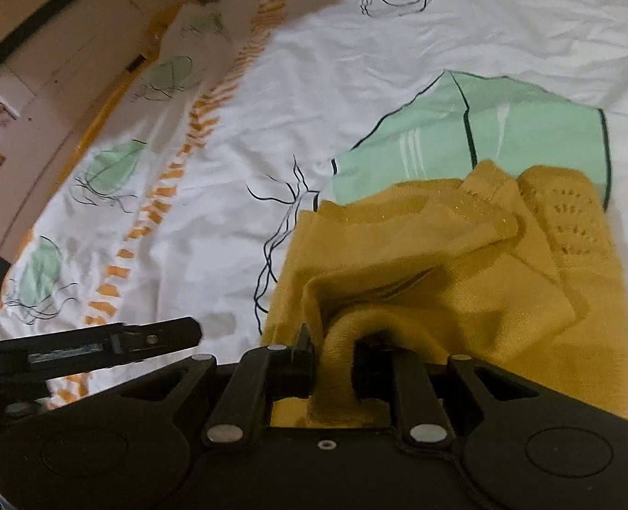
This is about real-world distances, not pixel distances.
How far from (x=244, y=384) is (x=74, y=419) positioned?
41 mm

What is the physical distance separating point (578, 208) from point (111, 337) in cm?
23.2

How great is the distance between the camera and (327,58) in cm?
42.8

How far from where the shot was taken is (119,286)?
1.272 feet

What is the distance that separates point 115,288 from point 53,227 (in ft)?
0.88

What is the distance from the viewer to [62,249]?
482 mm

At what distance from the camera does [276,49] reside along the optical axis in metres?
0.55

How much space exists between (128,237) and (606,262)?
0.54 meters

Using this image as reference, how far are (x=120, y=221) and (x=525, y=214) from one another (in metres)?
0.57

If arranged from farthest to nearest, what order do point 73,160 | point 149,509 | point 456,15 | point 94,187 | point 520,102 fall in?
point 73,160 → point 94,187 → point 456,15 → point 520,102 → point 149,509

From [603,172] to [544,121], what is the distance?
54mm

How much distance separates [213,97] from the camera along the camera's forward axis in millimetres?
569

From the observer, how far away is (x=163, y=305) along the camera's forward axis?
317mm

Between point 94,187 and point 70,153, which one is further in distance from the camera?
point 70,153

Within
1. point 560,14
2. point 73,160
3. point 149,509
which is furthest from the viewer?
point 73,160

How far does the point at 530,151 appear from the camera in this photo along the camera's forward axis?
0.635ft

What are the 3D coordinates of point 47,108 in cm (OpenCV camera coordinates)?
(-72.0, -38.7, 66.0)

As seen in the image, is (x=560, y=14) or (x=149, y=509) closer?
(x=149, y=509)

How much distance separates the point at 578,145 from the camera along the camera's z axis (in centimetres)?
17.0

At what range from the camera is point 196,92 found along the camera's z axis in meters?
0.60

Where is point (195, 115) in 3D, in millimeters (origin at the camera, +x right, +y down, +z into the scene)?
(-211, -246, 556)

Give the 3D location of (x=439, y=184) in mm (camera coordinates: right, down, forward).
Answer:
(89, -50, 232)

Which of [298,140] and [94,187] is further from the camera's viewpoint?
[94,187]
